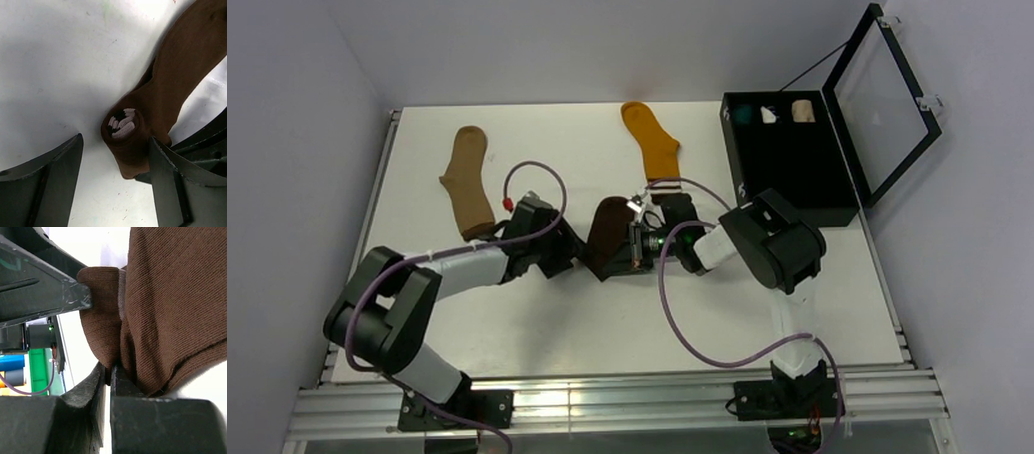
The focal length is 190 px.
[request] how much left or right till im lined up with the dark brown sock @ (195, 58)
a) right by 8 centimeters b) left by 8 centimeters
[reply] a
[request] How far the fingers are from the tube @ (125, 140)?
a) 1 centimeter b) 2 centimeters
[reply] a
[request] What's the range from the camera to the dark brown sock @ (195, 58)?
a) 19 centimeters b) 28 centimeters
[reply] a
